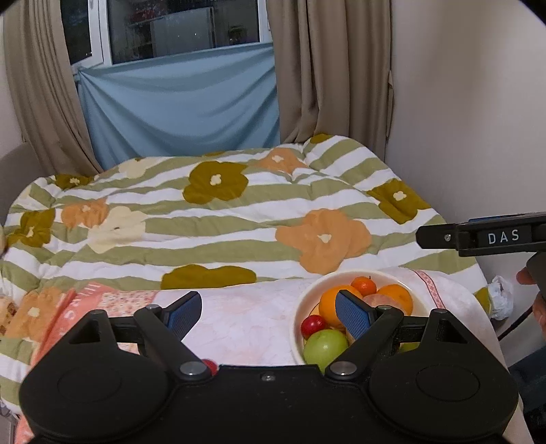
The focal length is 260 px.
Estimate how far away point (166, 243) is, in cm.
74.8
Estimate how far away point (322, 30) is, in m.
0.855
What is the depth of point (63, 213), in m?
0.789
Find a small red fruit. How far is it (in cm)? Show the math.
Position in the image: (313, 322)
Edge pixels: (301, 331), (324, 318)
Span in the image = √((324 - 301)² + (331 - 318)²) = 26 px
True span ≈ 3.2 cm
Distance from the camera = focal length × true span / span in the image = 260 × 3.2 / 26 = 32.0 cm
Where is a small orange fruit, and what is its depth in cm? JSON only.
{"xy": [327, 306], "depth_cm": 30.3}
